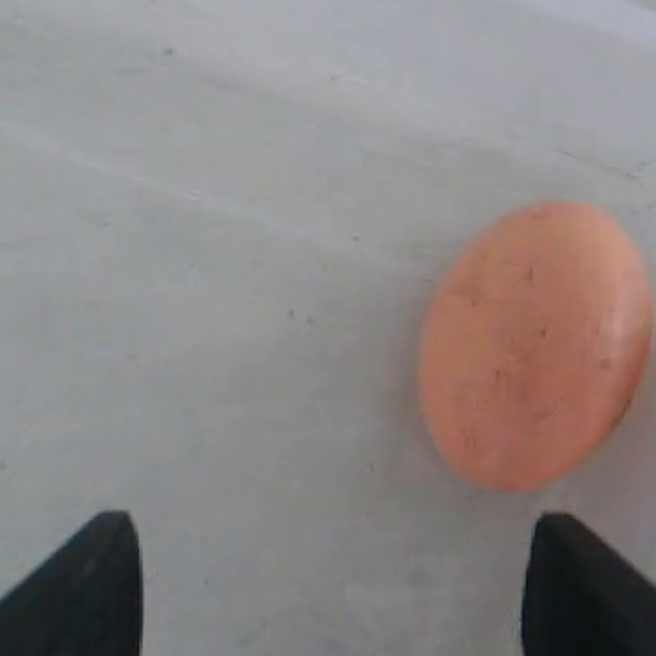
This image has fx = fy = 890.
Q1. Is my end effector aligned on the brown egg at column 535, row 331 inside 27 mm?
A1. no

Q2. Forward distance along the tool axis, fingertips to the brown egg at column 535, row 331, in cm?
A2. Roughly 5.1 cm ahead of the tips.

